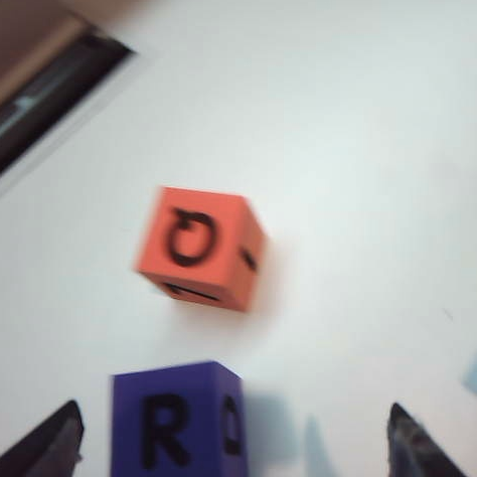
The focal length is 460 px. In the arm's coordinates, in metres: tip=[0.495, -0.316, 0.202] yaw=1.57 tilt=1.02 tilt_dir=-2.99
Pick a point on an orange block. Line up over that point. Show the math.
Orange block: at (203, 249)
Where the gripper would land: (331, 461)
Offset right in the image: about -0.054 m
Offset up in the image: about 0.094 m
Image right, in the arm's axes = (cos(yaw), sin(yaw)) = (cos(1.57), sin(1.57)) = (0.001, 1.000)
Image up, in the arm's axes = (-sin(yaw), cos(yaw)) = (-1.000, 0.001)
Move = offset right * image right + offset up * image up = -0.054 * (0.001, 1.000) + 0.094 * (-1.000, 0.001) = (-0.094, -0.054) m
New position = tip + move = (0.495, -0.316) + (-0.094, -0.054) = (0.401, -0.370) m
Distance to move = sqrt((-0.094)^2 + (-0.054)^2) = 0.108 m
Lined up before the move (within 0.02 m)? 0.108 >= 0.02, so no
